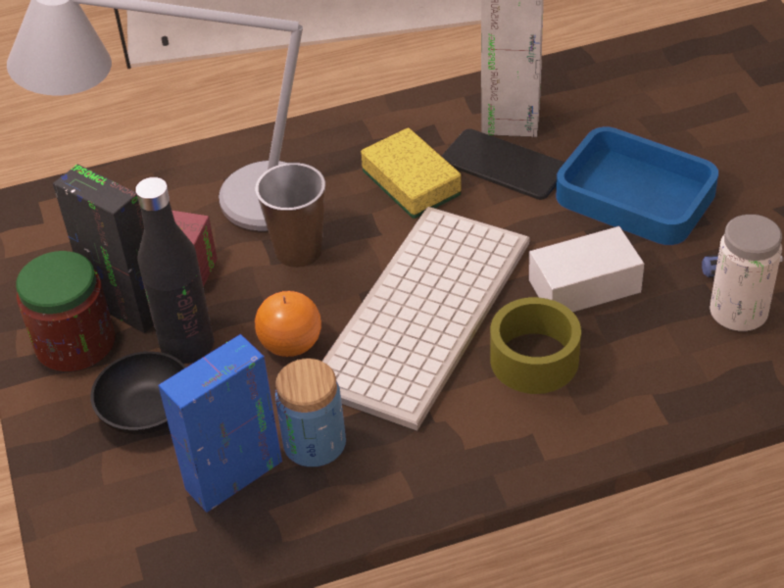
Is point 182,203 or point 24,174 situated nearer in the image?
point 182,203

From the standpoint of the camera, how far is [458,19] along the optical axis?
3307 mm

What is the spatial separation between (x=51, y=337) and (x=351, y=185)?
42.7cm

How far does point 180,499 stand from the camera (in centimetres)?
141.9

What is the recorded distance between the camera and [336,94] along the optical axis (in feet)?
10.337

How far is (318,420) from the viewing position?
138.2 centimetres

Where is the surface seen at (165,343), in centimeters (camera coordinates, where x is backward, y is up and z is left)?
(-152.7, -5.3, 24.4)

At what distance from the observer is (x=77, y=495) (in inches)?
56.25

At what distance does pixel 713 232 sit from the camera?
5.393 ft

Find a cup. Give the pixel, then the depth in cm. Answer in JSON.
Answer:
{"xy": [296, 223], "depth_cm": 157.6}

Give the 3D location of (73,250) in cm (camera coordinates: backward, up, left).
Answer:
(-155.1, 4.8, 34.8)

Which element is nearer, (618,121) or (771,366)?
(771,366)

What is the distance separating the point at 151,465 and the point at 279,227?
12.14 inches

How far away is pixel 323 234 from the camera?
1.673 m

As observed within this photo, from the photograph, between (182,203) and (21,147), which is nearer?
(182,203)

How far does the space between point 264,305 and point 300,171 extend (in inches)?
7.14

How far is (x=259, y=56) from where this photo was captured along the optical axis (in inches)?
128.40

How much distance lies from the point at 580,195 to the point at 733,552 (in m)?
0.890
